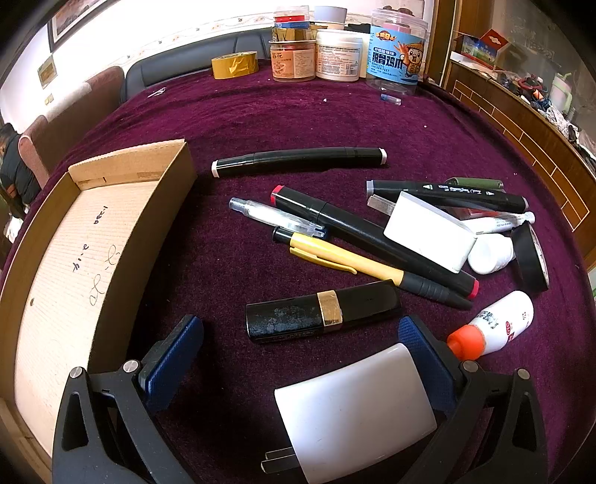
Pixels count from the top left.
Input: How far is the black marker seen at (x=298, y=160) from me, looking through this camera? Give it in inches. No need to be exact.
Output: 7
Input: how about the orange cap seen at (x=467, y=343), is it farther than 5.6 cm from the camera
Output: Yes
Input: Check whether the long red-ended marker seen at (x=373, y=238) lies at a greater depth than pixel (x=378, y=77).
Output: No
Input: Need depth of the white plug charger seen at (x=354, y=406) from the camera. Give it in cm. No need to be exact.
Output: 7
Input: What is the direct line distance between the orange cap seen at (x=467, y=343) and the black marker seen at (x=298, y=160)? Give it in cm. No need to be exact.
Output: 17
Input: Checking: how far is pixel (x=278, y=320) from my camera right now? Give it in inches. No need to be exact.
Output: 4
